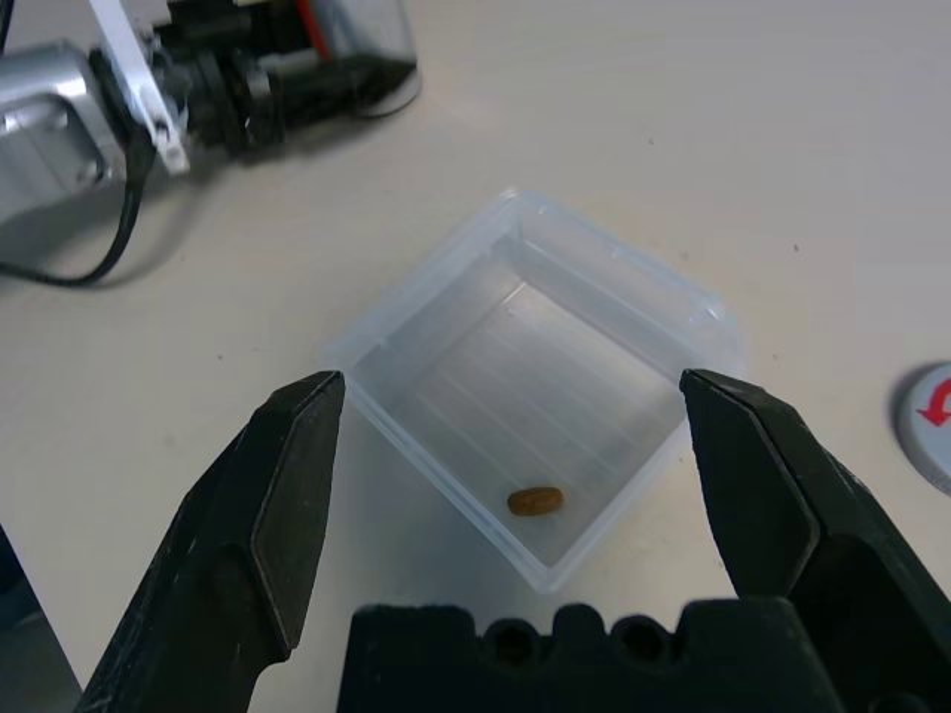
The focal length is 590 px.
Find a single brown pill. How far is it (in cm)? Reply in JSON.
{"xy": [537, 501], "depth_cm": 21.1}
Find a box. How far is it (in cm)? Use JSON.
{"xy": [520, 370], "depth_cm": 25.3}
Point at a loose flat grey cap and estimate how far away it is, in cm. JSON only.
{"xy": [933, 424], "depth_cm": 20.1}
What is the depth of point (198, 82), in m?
0.28
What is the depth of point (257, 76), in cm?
28.2
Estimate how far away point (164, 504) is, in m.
0.25
